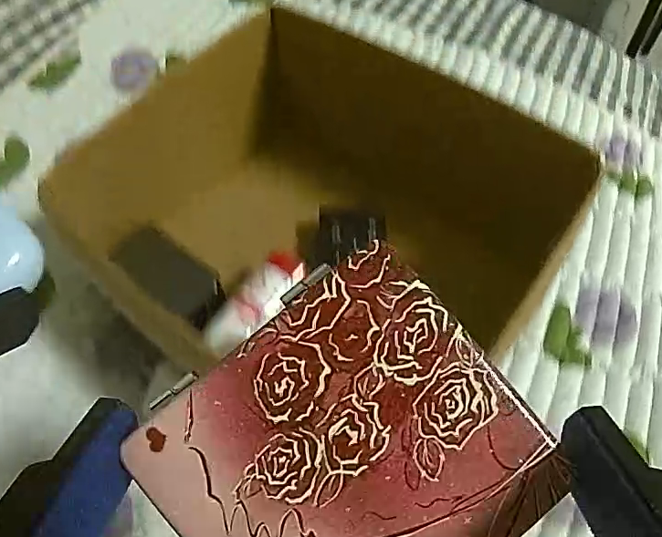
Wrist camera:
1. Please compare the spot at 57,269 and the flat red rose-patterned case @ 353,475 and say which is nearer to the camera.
the flat red rose-patterned case @ 353,475
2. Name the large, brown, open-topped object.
A cardboard box
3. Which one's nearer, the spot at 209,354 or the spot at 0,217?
the spot at 0,217
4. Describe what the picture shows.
A gripper holds a flat red case with a rose design in front of an open cardboard box containing a few items, on a quilted floral cloth.
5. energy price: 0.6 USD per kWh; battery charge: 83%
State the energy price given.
0.6 USD per kWh
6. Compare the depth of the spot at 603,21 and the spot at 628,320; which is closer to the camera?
the spot at 628,320
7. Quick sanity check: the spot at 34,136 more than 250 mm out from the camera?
yes
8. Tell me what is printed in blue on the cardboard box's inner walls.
Nothing; the inner walls are plain brown.
